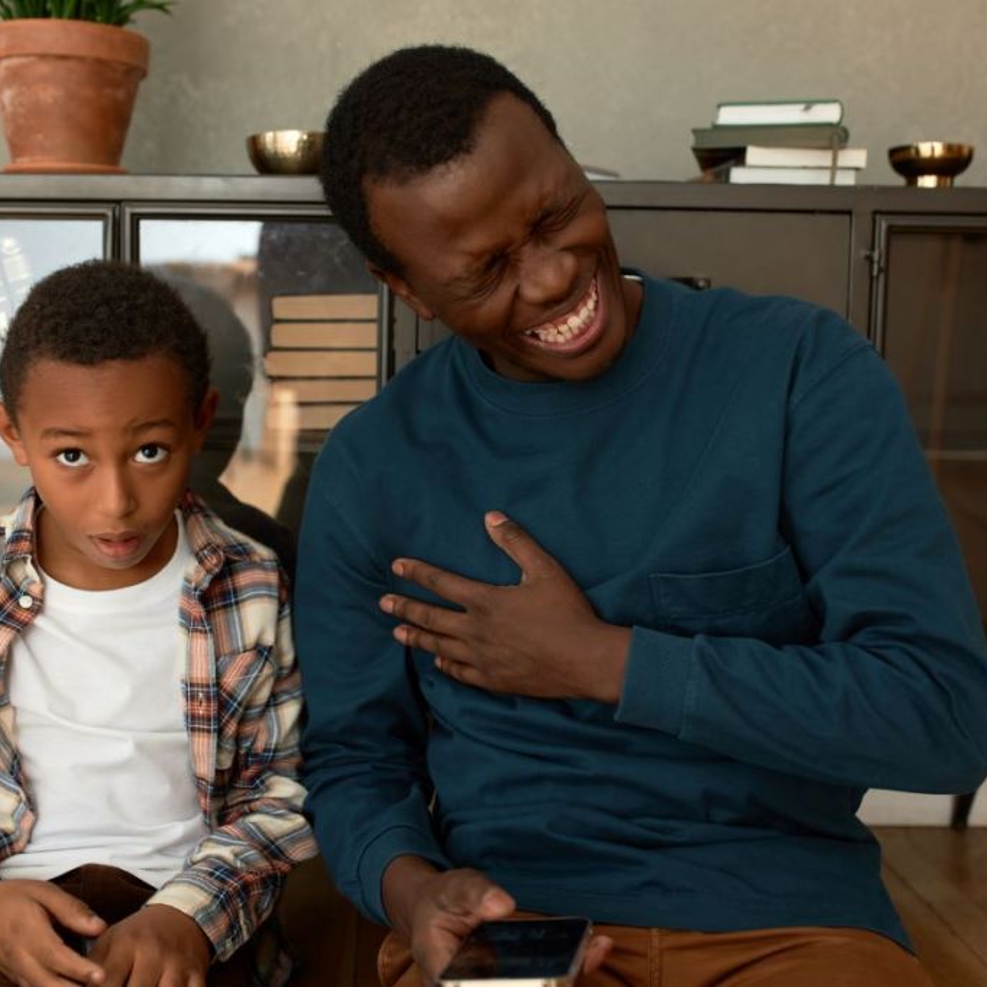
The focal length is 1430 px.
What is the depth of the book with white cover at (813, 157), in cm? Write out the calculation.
Edges: (744, 156), (867, 159)
Actual size ~ 16.7 cm
Size in the image = sqrt((867 - 744)**2 + (159 - 156)**2) = 123 px
Depth = focal length * actual size / size in the image = 1430 * 16.7 / 123 = 194.2 cm
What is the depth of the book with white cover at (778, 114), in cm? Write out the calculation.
Edges: (716, 115), (843, 112)
Actual size ~ 17.4 cm
Size in the image = sqrt((843 - 716)**2 + (115 - 112)**2) = 127 px
Depth = focal length * actual size / size in the image = 1430 * 17.4 / 127 = 195.9 cm
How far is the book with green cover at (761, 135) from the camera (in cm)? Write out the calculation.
Edges: (693, 137), (849, 137)
Actual size ~ 21.3 cm
Size in the image = 849 - 693 = 156 px
Depth = focal length * actual size / size in the image = 1430 * 21.3 / 156 = 195.2 cm
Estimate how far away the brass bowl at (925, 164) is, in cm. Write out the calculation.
Edges: (887, 160), (973, 160)
Actual size ~ 12.0 cm
Size in the image = 973 - 887 = 86 px
Depth = focal length * actual size / size in the image = 1430 * 12.0 / 86 = 199.5 cm
